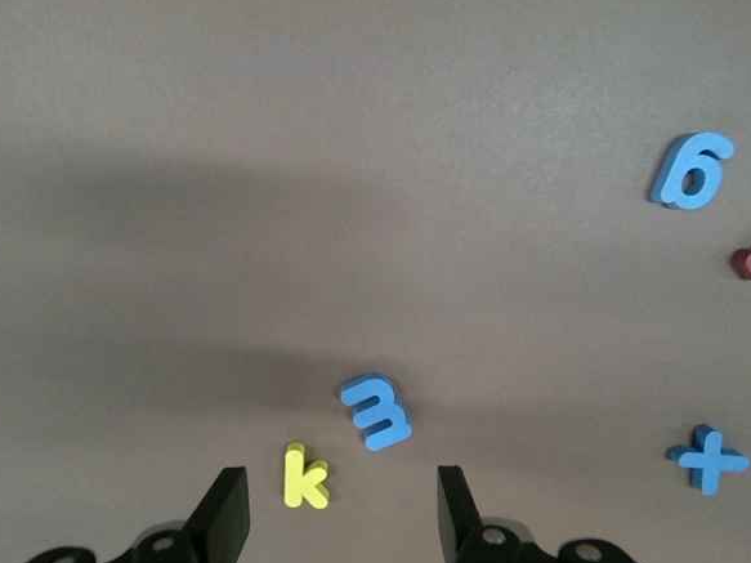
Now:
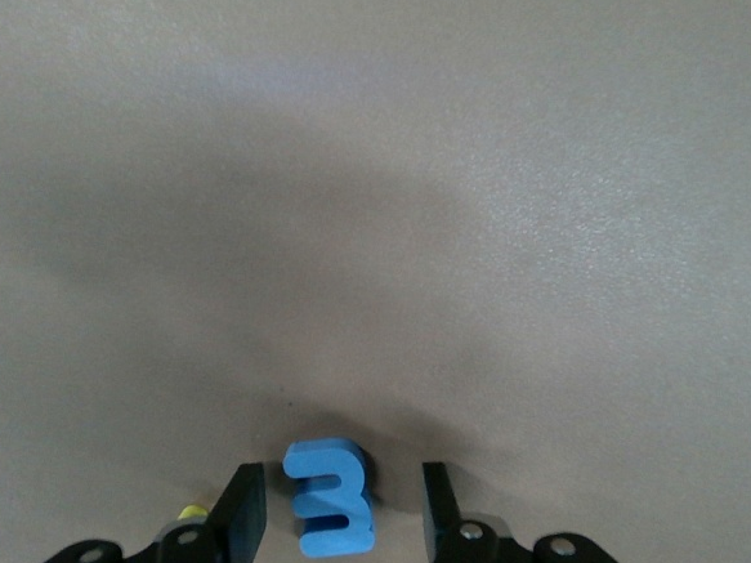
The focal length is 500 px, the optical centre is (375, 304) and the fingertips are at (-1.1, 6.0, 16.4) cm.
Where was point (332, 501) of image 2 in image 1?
[378, 413]
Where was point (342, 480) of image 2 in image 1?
[380, 398]
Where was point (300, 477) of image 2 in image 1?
[354, 403]
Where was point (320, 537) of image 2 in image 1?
[376, 437]
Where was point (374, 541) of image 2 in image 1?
[411, 429]
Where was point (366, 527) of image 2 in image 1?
[404, 422]
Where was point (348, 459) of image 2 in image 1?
[381, 385]
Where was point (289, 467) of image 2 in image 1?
[344, 399]
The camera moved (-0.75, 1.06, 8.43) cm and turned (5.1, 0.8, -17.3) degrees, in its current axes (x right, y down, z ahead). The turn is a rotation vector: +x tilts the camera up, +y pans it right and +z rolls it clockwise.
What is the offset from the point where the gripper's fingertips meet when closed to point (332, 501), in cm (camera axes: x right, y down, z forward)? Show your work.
Same point in image 1: (378, 413)
Lens distortion: small
Without the rotation = (378, 413) rotated by (-5.1, -0.8, 17.3) degrees = (331, 455)
Parallax in y = 455 - 501 = -46 px
Pixels from centre = 455 - 304 = 151 px
Depth = (focal length * move down - pixels from centre * move ahead) / parallax = (500 * 1.06 - 151 * 8.43) / (-46) = (530 - 1272.93) / (-46) = -742.93 / (-46) = 16.2 cm
Right of the camera = (x - centre x) * depth / focal length = (332 - 375) * 16.2 / 500 = -1.4 cm
Down from the camera = (y - centre y) * depth / focal length = (501 - 304) * 16.2 / 500 = 6.4 cm
Offset = (right, down, depth) - fingertips = (-1.4, 6.4, 16.2) - (-1.1, 6.0, 16.4) = (-0.3, 0.4, -0.2) cm
Would closing now pinch that exact spot? yes
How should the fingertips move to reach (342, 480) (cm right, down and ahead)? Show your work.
Same point in image 1: (380, 398)
Lens distortion: small
Without the rotation = (380, 398) rotated by (-5.1, -0.8, 17.3) degrees = (338, 440)
Parallax in y = 440 - 480 = -40 px
Pixels from centre = 440 - 304 = 136 px
Depth = (focal length * move down - pixels from centre * move ahead) / parallax = (500 * 1.06 - 136 * 8.43) / (-40) = (530 - 1146.48) / (-40) = -616.48 / (-40) = 15.4 cm
Right of the camera = (x - centre x) * depth / focal length = (342 - 375) * 15.4 / 500 = -1.0 cm
Down from the camera = (y - centre y) * depth / focal length = (480 - 304) * 15.4 / 500 = 5.4 cm
Offset = (right, down, depth) - fingertips = (-1.0, 5.4, 15.4) - (-1.1, 6.0, 16.4) = (0.1, -0.6, -1.0) cm
Would closing now pinch that exact spot? yes
